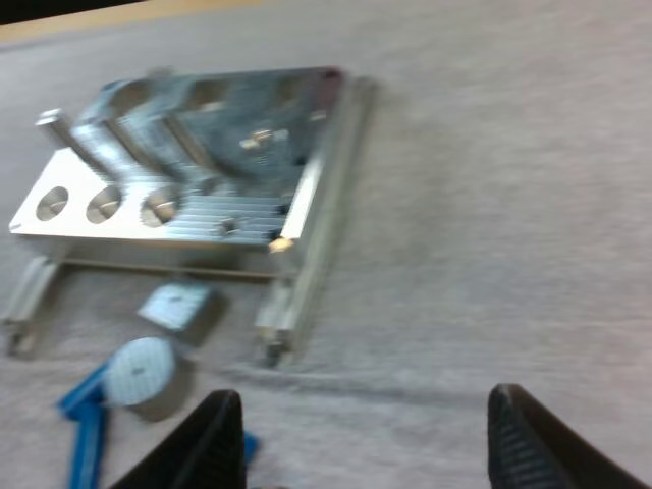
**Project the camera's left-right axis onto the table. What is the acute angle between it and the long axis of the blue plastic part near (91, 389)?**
41°.

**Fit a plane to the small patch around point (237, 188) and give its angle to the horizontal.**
0°.

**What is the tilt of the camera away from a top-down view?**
41°.

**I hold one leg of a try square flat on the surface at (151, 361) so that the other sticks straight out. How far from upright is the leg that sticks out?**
0°.

